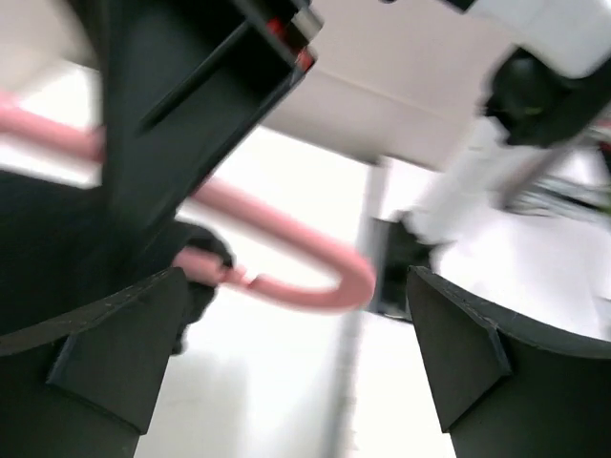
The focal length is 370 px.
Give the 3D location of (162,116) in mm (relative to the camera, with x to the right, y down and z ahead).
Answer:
(-47, -38, 119)

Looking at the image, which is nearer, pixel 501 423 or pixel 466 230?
pixel 501 423

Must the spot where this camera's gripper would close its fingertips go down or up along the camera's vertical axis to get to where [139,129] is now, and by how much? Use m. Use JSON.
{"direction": "up", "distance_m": 0.049}

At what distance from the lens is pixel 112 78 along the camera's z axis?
4.47 inches

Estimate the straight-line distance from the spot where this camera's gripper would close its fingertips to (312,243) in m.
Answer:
0.02

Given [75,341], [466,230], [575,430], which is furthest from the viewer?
[466,230]

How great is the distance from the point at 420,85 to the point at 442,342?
0.71 meters

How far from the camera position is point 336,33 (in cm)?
67.7

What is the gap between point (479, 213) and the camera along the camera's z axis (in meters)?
0.83

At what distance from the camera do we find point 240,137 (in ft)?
0.43

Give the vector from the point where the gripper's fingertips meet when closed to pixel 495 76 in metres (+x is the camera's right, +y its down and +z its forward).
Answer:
(0.198, -0.179, 0.232)

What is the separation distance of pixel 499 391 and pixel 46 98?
898mm

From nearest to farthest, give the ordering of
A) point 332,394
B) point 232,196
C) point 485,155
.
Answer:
point 232,196, point 485,155, point 332,394

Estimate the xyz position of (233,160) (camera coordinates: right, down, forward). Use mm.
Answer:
(-150, -147, 746)

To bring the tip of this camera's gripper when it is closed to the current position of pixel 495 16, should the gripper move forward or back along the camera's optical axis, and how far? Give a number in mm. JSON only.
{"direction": "forward", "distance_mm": 95}

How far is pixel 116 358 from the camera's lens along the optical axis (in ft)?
0.33

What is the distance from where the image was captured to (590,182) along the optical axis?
3.312ft

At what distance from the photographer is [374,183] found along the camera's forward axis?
802 mm

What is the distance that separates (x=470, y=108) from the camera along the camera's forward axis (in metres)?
0.73

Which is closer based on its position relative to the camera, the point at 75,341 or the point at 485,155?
the point at 75,341

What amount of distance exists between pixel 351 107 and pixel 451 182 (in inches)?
15.06

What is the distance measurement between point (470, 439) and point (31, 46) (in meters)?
0.95

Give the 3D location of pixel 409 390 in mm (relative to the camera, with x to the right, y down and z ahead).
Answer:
(153, 237, 563)

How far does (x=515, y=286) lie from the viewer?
72.9cm

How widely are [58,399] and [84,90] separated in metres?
0.86

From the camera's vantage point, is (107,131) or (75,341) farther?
(107,131)

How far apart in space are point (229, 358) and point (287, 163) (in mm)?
412
